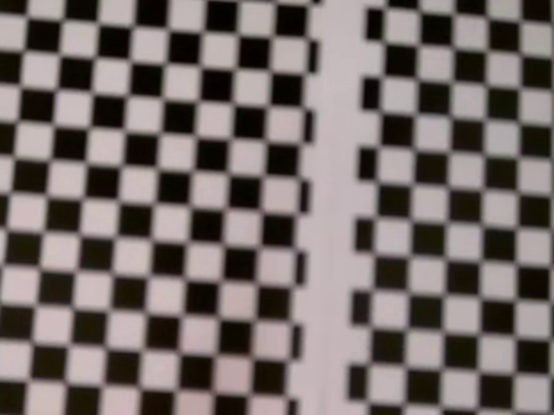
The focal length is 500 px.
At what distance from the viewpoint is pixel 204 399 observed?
0.092 metres

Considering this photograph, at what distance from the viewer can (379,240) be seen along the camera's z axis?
3.94 inches

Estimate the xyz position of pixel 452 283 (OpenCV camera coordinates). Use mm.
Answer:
(33, 15, 101)

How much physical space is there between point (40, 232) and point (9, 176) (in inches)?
0.47

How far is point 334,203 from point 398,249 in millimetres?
15

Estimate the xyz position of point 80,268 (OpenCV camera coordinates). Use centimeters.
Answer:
(-3.7, 1.1, 9.1)

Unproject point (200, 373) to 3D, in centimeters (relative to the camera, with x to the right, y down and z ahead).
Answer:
(-1.4, 3.1, 9.2)

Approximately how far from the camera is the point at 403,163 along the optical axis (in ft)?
0.337

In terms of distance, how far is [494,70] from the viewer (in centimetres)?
10.8

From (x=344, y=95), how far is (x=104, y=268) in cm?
5.7

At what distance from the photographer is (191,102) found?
0.322ft

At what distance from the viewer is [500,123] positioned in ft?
0.350

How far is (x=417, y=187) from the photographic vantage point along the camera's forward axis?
0.103m

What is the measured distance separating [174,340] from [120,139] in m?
0.040

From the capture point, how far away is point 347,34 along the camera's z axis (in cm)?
10.4

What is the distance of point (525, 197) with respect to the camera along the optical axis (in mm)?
105

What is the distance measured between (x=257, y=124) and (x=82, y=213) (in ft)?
0.124
